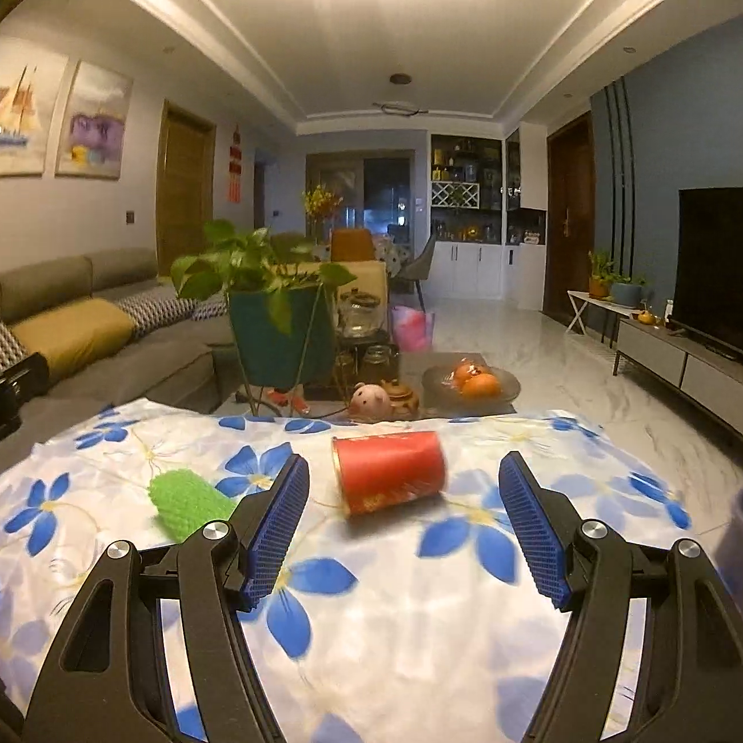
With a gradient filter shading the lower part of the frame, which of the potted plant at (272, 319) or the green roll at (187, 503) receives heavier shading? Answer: the green roll
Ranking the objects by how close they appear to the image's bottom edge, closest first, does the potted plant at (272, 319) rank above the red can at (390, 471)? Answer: no
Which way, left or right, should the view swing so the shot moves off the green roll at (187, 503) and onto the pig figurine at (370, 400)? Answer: right
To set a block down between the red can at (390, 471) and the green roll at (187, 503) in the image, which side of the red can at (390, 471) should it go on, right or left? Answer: left
